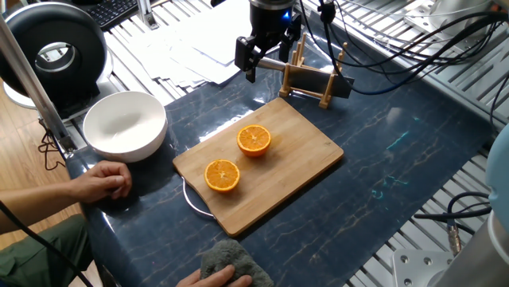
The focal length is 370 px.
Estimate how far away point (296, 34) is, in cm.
72.2
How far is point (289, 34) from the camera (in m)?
0.738
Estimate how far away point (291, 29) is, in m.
0.736
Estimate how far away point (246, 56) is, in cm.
65.9
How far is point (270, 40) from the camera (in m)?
0.665
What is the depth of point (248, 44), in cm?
64.2
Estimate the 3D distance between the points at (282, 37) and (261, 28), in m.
0.063
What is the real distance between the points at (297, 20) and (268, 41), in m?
0.081
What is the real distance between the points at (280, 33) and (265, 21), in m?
0.059
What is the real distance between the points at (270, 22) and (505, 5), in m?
0.348
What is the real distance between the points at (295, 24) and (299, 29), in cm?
2.2
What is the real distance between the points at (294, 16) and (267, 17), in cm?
9.9
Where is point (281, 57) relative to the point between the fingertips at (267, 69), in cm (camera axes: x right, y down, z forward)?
3.0, -2.8, 1.5
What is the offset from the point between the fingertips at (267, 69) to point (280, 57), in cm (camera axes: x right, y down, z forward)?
2.7, -2.9, 1.9
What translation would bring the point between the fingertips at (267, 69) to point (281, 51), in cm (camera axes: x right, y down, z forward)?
2.9, -3.8, 0.4
